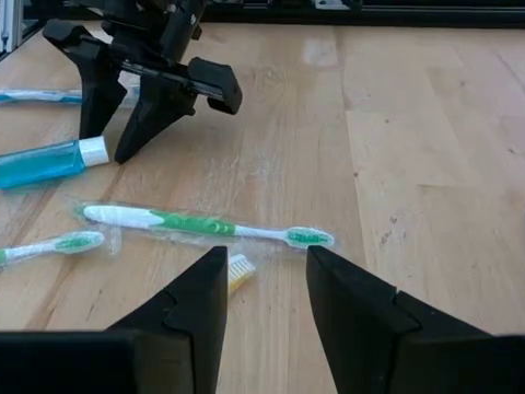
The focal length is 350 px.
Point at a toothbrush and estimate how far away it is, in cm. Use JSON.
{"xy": [127, 217], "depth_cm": 24.8}
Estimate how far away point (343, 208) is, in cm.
25.7
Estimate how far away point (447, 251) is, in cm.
22.9
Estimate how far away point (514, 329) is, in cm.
19.2
